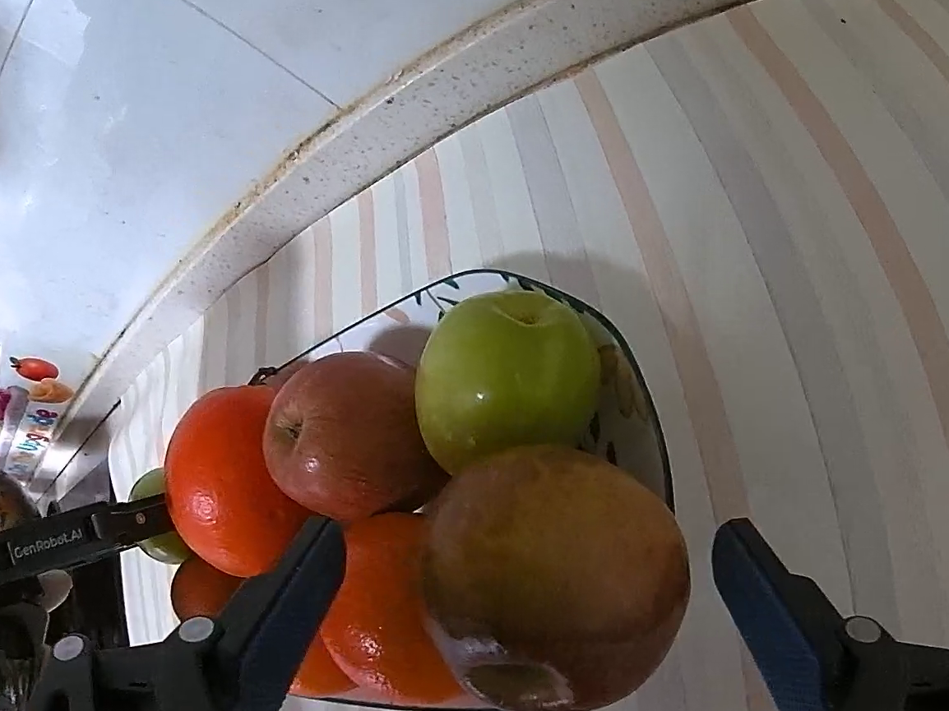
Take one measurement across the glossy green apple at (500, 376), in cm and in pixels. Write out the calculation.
Physical size ≈ 5.4 cm
Opposite edges: (414, 395), (600, 355)
Size in the image = √((600 - 414)² + (395 - 355)²) = 190 px
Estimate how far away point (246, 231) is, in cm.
27.8
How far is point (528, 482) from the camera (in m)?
0.103
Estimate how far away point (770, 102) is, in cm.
16.8
